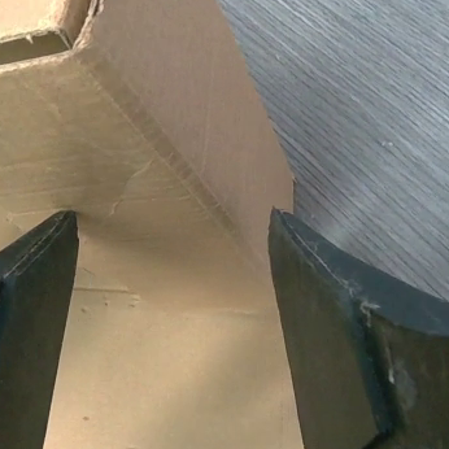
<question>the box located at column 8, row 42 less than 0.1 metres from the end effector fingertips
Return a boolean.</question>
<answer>True</answer>
